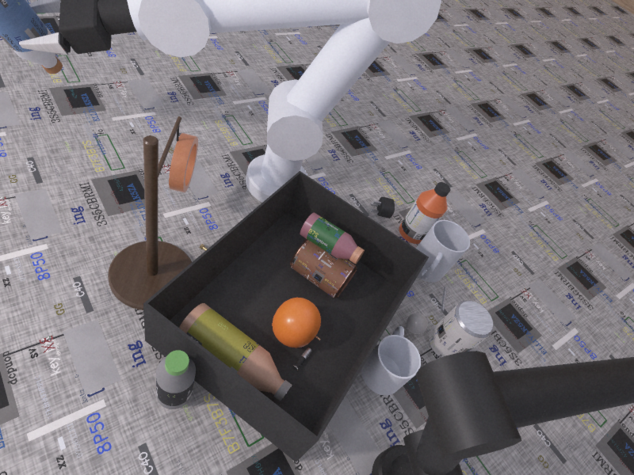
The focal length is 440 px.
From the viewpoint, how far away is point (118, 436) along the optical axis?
2.007 feet

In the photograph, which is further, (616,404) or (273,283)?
(273,283)

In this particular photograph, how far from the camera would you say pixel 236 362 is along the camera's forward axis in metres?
0.659

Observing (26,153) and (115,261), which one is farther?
(26,153)

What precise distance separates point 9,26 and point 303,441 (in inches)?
29.36

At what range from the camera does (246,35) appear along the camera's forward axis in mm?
1370

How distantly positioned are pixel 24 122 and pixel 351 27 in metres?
0.699

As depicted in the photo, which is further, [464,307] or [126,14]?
[464,307]

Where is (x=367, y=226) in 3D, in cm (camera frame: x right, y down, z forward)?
(9.8, -2.1, 85.6)

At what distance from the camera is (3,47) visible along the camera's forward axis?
1.034 meters

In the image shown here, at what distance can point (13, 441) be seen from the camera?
576mm

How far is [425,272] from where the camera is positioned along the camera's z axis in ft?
2.887

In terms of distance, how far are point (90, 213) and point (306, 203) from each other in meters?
0.410

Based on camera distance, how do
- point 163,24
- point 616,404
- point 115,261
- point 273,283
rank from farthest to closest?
point 273,283, point 115,261, point 163,24, point 616,404

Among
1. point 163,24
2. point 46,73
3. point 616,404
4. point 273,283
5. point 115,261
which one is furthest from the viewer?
point 46,73

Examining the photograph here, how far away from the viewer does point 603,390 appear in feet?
1.398

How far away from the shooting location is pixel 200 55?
48.51 inches

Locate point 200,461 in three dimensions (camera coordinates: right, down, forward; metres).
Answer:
(-0.164, 0.315, 0.621)

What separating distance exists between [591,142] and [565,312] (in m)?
0.860

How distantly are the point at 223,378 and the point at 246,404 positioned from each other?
0.175 ft

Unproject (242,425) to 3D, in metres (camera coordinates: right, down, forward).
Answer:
(-0.112, 0.284, 0.665)

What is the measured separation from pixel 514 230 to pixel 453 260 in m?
0.346

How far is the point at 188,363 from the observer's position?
0.582 meters
